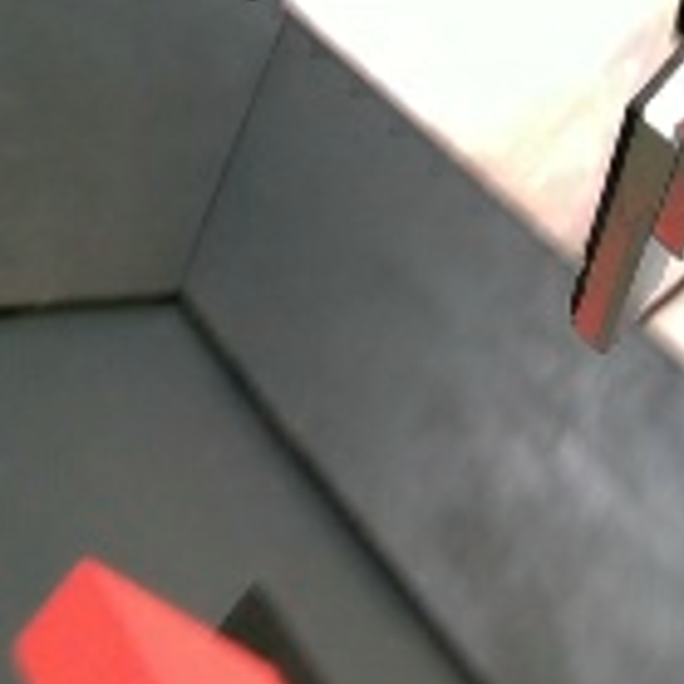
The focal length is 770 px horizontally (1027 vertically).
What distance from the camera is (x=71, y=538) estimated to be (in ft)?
1.212

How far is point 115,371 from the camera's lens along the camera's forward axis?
0.472 meters

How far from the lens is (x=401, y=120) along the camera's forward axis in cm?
58.8

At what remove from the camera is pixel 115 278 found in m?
0.508

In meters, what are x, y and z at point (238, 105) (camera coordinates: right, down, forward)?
(-0.081, -0.140, 0.602)

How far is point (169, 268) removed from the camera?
0.543m

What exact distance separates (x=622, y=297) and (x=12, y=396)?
369 mm

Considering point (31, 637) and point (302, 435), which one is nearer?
point (31, 637)

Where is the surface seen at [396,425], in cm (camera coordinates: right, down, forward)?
(3.4, 3.9, 48.8)

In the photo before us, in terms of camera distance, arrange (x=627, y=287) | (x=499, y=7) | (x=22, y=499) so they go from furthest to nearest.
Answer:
(x=499, y=7), (x=22, y=499), (x=627, y=287)

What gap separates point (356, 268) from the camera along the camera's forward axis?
1.770 feet

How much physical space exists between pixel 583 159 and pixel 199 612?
405mm

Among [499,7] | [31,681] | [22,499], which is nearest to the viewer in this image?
[31,681]

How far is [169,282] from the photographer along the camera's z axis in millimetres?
542

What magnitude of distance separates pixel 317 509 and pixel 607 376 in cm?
19.3

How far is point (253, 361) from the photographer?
0.519 metres

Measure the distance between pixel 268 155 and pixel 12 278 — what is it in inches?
8.23

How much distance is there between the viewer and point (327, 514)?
475 mm

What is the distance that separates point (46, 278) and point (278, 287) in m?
0.151

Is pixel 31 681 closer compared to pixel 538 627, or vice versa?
pixel 31 681

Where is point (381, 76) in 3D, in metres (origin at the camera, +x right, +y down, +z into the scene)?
(0.037, -0.189, 0.717)

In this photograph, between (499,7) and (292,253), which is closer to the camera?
(292,253)

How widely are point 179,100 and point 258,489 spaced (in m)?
0.228
